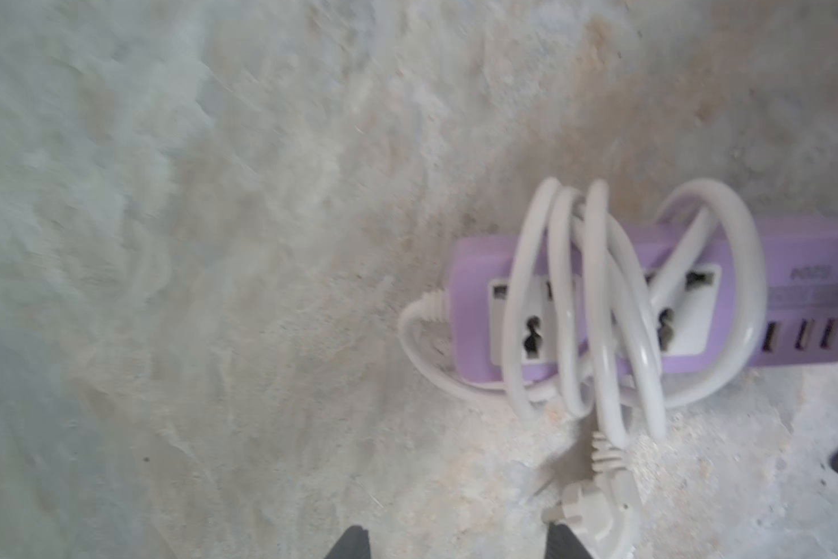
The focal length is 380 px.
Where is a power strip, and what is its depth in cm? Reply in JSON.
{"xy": [832, 261], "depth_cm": 12.7}
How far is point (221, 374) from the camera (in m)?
0.218
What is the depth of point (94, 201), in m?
0.226
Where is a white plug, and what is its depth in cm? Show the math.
Pixel: (598, 508)
Edge pixels: (573, 482), (640, 524)
Size in the image = √((640 - 573)² + (524 - 482)²) = 79 px
True size ≈ 3.6 cm
Depth = focal length × true size / size in the image = 380 × 3.6 / 79 = 17.3 cm
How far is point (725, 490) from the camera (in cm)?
18.3
